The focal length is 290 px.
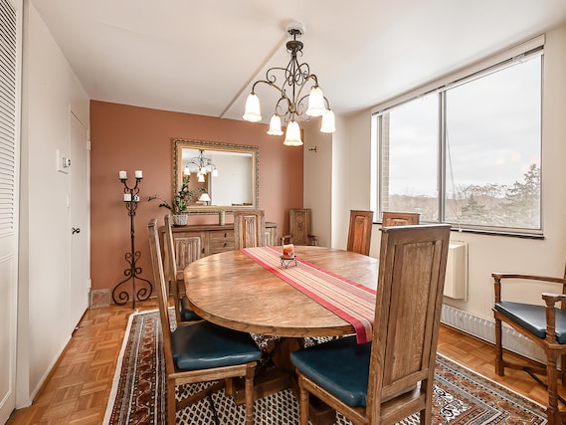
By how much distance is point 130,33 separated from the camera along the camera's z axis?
210 cm

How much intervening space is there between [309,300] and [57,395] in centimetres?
173

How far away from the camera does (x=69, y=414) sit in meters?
1.65

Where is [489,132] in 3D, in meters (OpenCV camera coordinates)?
(1.78, -0.68, 2.40)

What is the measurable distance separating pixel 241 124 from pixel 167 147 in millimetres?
1069

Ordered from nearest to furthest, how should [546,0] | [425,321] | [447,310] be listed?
1. [425,321]
2. [546,0]
3. [447,310]

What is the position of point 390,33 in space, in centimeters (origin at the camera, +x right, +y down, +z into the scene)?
(78, -129, 204)

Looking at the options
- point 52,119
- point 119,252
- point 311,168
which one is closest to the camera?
point 52,119

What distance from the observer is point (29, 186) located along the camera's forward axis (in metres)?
1.75

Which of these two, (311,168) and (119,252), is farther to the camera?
(311,168)

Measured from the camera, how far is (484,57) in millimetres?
2341

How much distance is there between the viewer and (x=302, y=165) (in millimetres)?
4643

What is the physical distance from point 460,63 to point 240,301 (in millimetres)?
2689

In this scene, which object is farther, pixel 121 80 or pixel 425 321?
pixel 121 80

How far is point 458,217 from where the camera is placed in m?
2.69

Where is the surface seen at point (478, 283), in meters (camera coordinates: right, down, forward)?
(1.70, 0.61, 2.42)

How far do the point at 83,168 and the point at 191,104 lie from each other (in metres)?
1.38

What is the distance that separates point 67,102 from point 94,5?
3.27ft

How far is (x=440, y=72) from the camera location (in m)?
2.62

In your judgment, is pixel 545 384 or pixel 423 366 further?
pixel 545 384

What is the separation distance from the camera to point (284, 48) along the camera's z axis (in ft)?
7.44

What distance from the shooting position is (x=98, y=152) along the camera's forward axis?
347 centimetres

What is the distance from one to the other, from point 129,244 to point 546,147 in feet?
13.8
